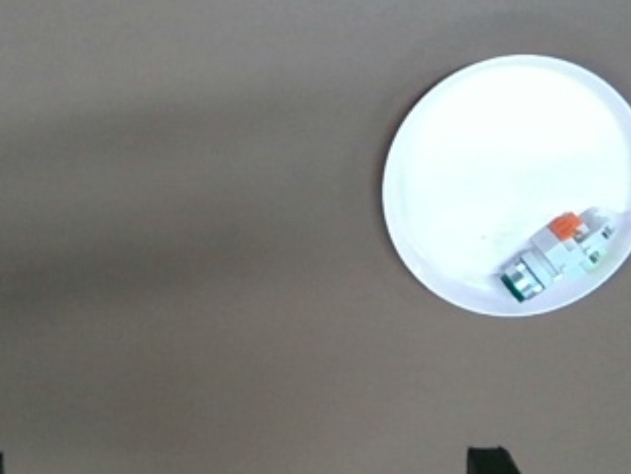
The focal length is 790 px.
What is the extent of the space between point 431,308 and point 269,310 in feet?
0.391

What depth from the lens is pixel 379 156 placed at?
1.812ft

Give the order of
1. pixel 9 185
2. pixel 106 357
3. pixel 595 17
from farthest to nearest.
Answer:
pixel 106 357, pixel 9 185, pixel 595 17

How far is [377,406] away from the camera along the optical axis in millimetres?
608

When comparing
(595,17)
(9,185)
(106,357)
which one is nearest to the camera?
(595,17)

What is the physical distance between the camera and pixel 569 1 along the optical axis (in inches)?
20.48

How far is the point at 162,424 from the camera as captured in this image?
2.014ft

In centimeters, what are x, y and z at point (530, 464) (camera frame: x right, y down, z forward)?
(16.5, 17.4, 62.1)

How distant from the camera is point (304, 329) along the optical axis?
0.590 metres

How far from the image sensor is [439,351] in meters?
0.595

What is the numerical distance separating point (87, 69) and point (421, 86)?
0.232 meters

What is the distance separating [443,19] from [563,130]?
0.113m

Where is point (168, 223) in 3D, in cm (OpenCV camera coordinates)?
(-10.7, -1.0, 56.7)

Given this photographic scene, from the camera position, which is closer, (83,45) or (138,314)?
(83,45)

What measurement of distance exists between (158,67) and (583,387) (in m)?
0.391

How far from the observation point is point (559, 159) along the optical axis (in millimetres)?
546

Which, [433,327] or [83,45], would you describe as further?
[433,327]

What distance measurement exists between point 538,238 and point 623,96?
11.3 centimetres

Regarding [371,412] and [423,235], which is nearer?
[423,235]

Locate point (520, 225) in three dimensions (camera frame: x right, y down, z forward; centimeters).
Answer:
(14.5, -0.9, 56.1)

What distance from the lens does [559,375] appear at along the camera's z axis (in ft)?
1.967

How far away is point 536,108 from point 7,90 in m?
0.369

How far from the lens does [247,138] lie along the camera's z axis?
1.799ft
